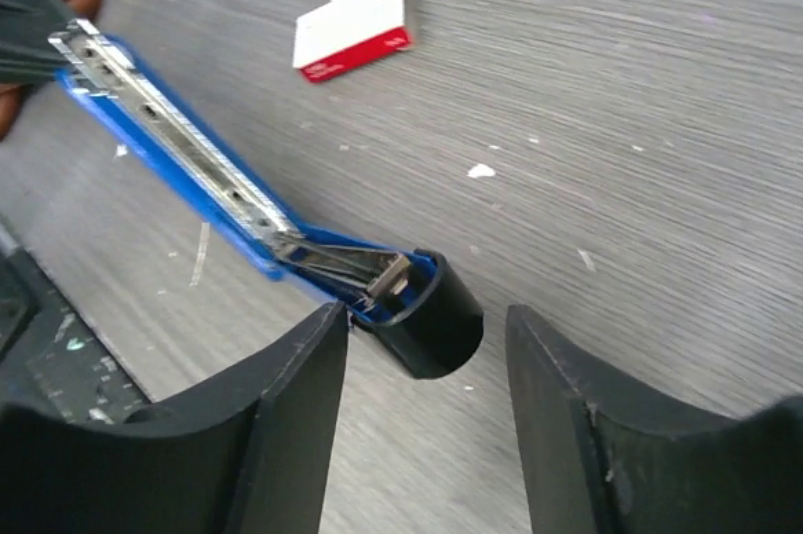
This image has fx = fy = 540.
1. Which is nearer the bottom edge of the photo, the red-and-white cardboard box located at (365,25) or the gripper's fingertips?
the gripper's fingertips
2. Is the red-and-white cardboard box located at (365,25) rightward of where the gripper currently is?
no
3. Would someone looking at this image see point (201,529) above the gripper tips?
no
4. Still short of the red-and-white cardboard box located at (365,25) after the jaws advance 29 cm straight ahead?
no
